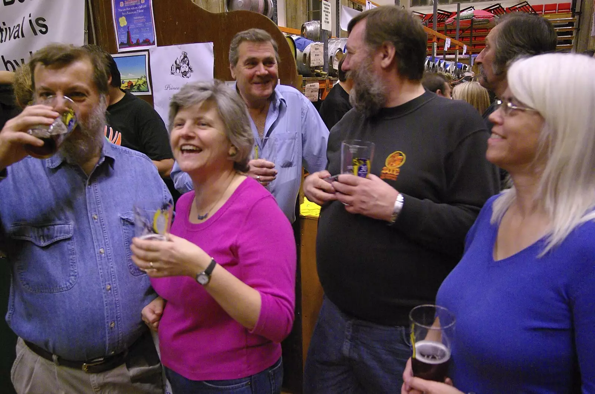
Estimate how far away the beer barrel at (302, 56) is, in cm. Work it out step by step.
Edge pixels: (303, 37), (303, 76)
Actual size ≈ 35.5 cm
Apparent size = 76 - 37 = 39 px
Focal length ≈ 420 px
Distance from the camera = focal length · actual size / apparent size = 420 · 35.5 / 39 = 382.3 cm
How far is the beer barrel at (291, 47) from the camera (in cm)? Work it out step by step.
Edge pixels: (286, 35), (296, 59)
Actual size ≈ 19.0 cm
Apparent size = √((296 - 286)² + (59 - 35)²) = 26 px
Distance from the camera = focal length · actual size / apparent size = 420 · 19.0 / 26 = 306.9 cm
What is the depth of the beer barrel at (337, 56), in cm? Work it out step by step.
Edge pixels: (337, 38), (335, 76)
Actual size ≈ 37.8 cm
Apparent size = √((337 - 335)² + (76 - 38)²) = 38 px
Distance from the camera = focal length · actual size / apparent size = 420 · 37.8 / 38 = 417.8 cm
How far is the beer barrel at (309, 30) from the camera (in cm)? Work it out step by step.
Edge pixels: (312, 20), (312, 40)
Actual size ≈ 21.8 cm
Apparent size = 40 - 20 = 20 px
Distance from the camera = focal length · actual size / apparent size = 420 · 21.8 / 20 = 457.8 cm
